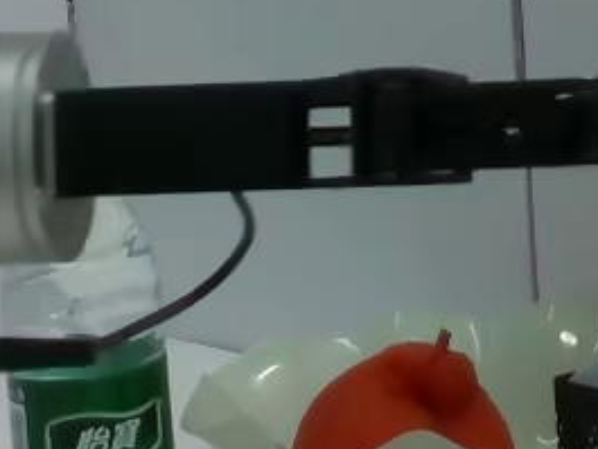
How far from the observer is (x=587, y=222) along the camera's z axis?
2.056 feet

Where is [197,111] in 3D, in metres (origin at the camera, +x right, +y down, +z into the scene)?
(-0.025, -0.027, 0.332)

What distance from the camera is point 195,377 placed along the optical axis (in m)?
0.802

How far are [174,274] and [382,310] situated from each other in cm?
19.4

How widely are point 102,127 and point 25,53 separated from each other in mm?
27

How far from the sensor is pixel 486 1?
0.649 metres

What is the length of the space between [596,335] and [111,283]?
0.794ft

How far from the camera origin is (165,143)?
334 mm

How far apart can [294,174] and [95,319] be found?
0.184 meters

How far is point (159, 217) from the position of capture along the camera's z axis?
89.8 cm

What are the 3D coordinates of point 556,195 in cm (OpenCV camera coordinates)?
(12.1, -1.4, 63.8)

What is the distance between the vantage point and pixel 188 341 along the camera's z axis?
0.894m

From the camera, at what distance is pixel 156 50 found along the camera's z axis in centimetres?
87.0

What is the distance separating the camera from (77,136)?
0.336 meters

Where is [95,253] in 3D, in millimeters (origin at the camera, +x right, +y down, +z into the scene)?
(-73, 10, 496)

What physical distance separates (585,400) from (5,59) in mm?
164

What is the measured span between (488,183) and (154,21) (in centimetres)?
29.2

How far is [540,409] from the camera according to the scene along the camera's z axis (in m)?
0.620
